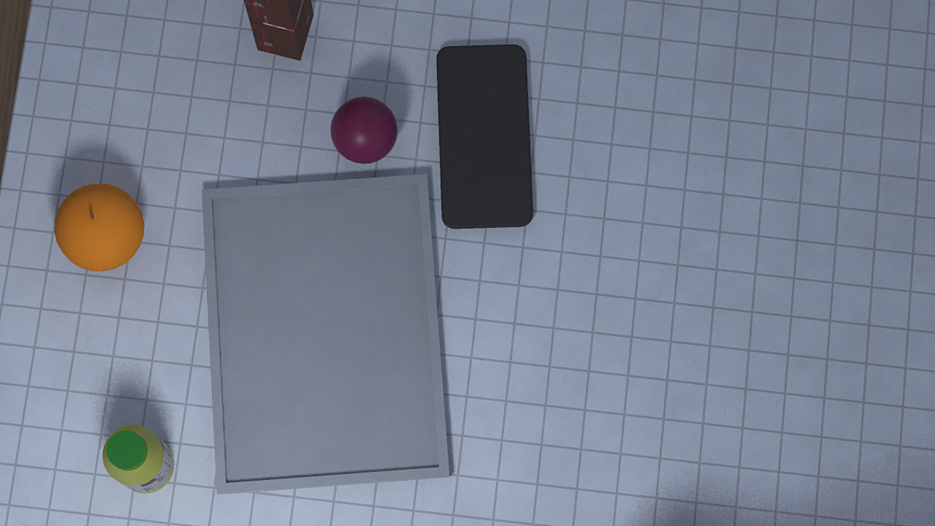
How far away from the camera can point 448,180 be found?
5.478 ft

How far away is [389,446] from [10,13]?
1.28 metres

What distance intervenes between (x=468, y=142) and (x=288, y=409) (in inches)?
10.76

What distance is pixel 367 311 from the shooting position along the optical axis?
1.65m

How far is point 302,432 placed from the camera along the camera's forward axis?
5.339 feet

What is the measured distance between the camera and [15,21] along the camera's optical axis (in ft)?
8.76

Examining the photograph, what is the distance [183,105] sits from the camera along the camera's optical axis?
1688 millimetres

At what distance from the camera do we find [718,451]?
5.358 ft

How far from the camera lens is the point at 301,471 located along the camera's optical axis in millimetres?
1621

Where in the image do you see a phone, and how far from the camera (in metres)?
(484, 136), 1.678 metres

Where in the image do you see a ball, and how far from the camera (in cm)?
(364, 130), 162.8 cm

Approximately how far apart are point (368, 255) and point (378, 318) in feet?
0.18

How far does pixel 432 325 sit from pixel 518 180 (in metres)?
0.14

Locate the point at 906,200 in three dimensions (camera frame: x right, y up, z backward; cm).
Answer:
(37.6, 5.3, -168.1)

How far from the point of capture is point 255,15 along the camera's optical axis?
5.272ft

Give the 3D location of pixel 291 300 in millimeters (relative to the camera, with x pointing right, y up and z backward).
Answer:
(-148, -32, -1651)
